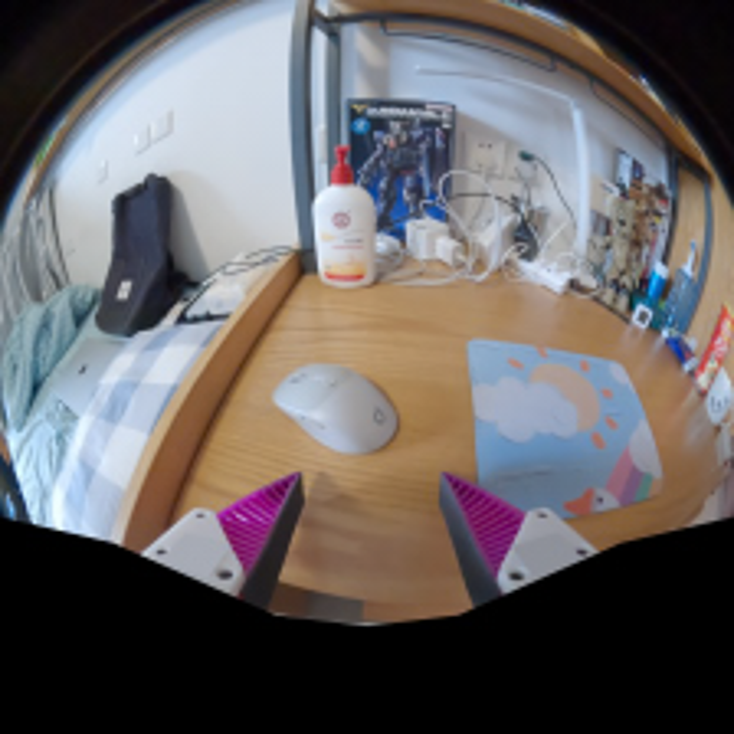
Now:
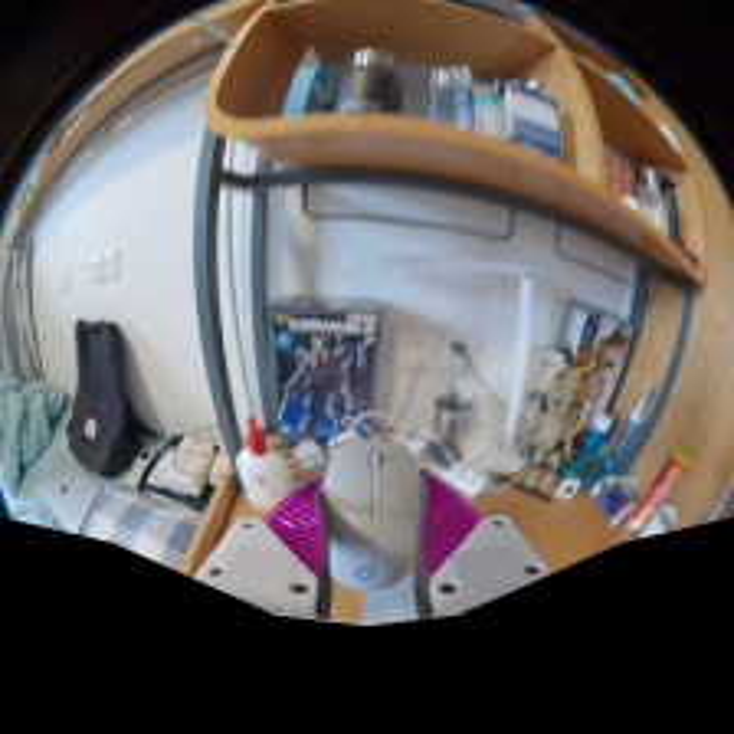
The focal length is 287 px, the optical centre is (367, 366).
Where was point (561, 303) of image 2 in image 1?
[609, 148]
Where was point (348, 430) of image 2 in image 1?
[425, 216]
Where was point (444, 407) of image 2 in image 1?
[520, 202]
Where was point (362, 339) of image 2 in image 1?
[439, 123]
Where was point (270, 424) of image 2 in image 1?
hidden
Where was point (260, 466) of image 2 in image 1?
[343, 199]
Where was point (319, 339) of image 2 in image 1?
[397, 123]
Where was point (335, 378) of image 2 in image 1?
[414, 159]
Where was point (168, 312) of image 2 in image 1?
[227, 142]
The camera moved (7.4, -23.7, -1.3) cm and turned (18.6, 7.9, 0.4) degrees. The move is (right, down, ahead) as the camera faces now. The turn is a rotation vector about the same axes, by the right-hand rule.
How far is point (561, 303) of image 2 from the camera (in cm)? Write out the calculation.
Match in image 1: (609, 148)
Lens distortion: too large to triangulate
Depth ≈ 50.0 cm
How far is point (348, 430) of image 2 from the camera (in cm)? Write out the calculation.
Match in image 1: (425, 216)
Lens distortion: too large to triangulate
Depth ≈ 56.5 cm
